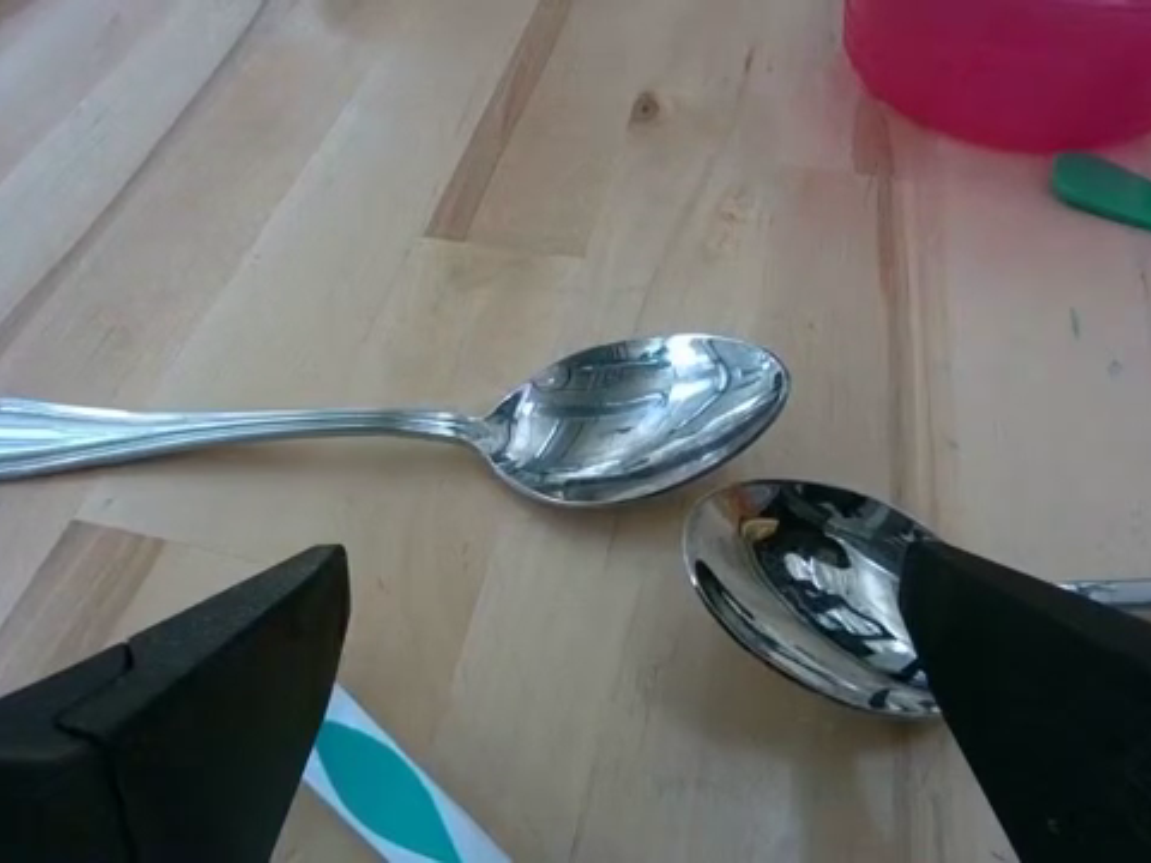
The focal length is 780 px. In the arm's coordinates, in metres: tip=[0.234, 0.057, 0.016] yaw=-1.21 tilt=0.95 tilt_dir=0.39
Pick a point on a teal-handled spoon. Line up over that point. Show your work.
Teal-handled spoon: at (1106, 190)
Where the gripper would land: (621, 663)
Offset right in the image ≈ 0.133 m
Offset up in the image ≈ 0.124 m
Image right, in the arm's axes = (cos(yaw), sin(yaw)) = (cos(-1.21), sin(-1.21)) = (0.353, -0.936)
Image up, in the arm's axes = (-sin(yaw), cos(yaw)) = (0.936, 0.353)
Move = offset right × image right + offset up × image up = 0.133 × (0.353, -0.936) + 0.124 × (0.936, 0.353) = (0.163, -0.081) m
New position = tip + move = (0.234, 0.057) + (0.163, -0.081) = (0.397, -0.024) m
Length of the move = √(0.163² + (-0.081)²) = 0.182 m
Lined up already (within 0.02 m)? 0.182 ≥ 0.02, so no
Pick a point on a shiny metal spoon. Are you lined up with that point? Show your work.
Shiny metal spoon: at (636, 415)
Where the gripper would land: (621, 663)
Offset right in the image ≈ 0.004 m
Offset up in the image ≈ 0.042 m
Image right, in the arm's axes = (cos(yaw), sin(yaw)) = (cos(-1.21), sin(-1.21)) = (0.353, -0.936)
Image up, in the arm's axes = (-sin(yaw), cos(yaw)) = (0.936, 0.353)
Move = offset right × image right + offset up × image up = 0.004 × (0.353, -0.936) + 0.042 × (0.936, 0.353) = (0.041, 0.011) m
New position = tip + move = (0.234, 0.057) + (0.041, 0.011) = (0.275, 0.068) m
Length of the move = √(0.041² + 0.011²) = 0.042 m
Lined up (within 0.02 m)? 0.042 ≥ 0.02, so no
